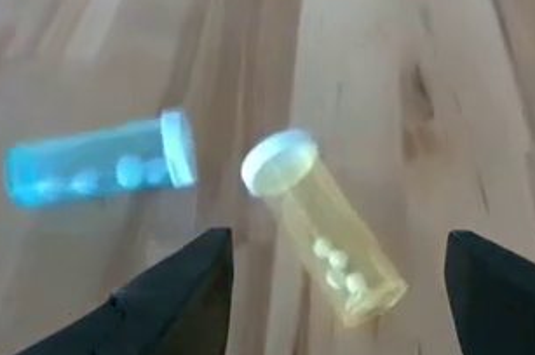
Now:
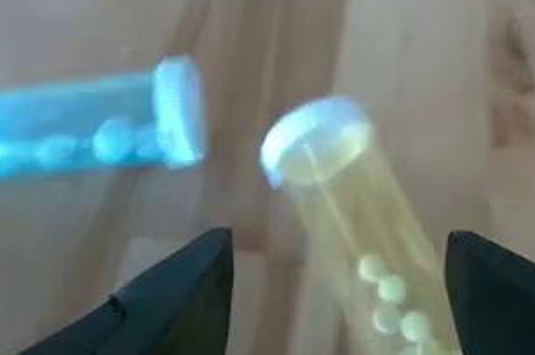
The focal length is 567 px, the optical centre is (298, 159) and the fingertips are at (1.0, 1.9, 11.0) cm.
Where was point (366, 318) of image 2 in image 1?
[322, 277]
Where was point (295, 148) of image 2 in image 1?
[265, 169]
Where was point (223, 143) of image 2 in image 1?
[210, 167]
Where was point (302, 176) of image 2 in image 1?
[272, 188]
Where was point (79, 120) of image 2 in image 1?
[104, 158]
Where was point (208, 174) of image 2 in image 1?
[200, 190]
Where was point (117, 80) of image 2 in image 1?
[131, 128]
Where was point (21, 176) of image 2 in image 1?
[64, 202]
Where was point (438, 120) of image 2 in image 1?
[366, 143]
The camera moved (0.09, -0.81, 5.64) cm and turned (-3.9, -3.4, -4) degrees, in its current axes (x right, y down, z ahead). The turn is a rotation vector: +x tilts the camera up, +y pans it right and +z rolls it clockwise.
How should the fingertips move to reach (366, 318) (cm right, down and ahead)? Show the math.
Match in image 1: (322, 277)
Lens distortion: small
Corrected for the turn = (322, 277) rotated by (3.9, 3.4, 4) degrees = (348, 240)
Shift in y = 240 − 318 = -78 px
Pixels from centre = 240 − 159 = 81 px
Depth = (focal length × move down − pixels from centre × move ahead) / shift = (567 × (-0.81) − 81 × 5.64) / (-78) = (-459.27 − 456.84) / (-78) = -916.11 / (-78) = 11.7 cm
Right of the camera = (x − centre x) × depth / focal length = (366 − 298) × 11.7 / 567 = 1.4 cm
Down from the camera = (y − centre y) × depth / focal length = (318 − 159) × 11.7 / 567 = 3.3 cm
Offset = (right, down, depth) − fingertips = (1.4, 3.3, 11.7) − (1.0, 1.9, 11.0) = (0.4, 1.4, 0.7) cm
Between the fingers? maybe
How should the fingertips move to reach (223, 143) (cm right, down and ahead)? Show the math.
Match in image 1: (210, 167)
Lens distortion: small
Corrected for the turn = (210, 167) rotated by (3.9, 3.4, 4) degrees = (245, 124)
Shift in x = 245 − 223 = 22 px
Pixels from centre = 245 − 298 = -53 px
Depth = (focal length × move right − pixels from centre × move ahead) / shift = (567 × 0.09 − (-53) × 5.64) / 22 = (51.03 − (-298.92)) / 22 = 349.95 / 22 = 15.9 cm
Right of the camera = (x − centre x) × depth / focal length = (223 − 298) × 15.9 / 567 = -2.1 cm
Down from the camera = (y − centre y) × depth / focal length = (143 − 159) × 15.9 / 567 = -0.4 cm
Offset = (right, down, depth) − fingertips = (-2.1, -0.4, 15.9) − (1.0, 1.9, 11.0) = (-3.1, -2.3, 4.9) cm
Between the fingers? no
